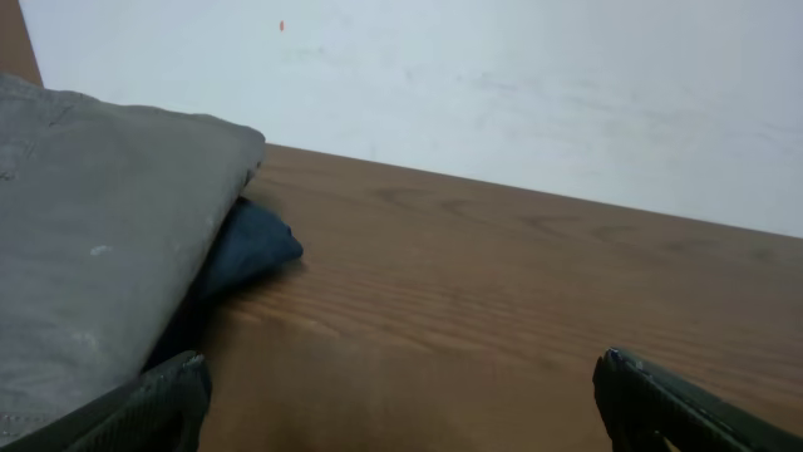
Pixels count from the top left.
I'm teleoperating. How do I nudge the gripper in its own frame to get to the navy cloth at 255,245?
Left 109 millimeters, then down 71 millimeters, then forward 190 millimeters.

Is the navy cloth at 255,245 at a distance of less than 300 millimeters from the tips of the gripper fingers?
Yes.

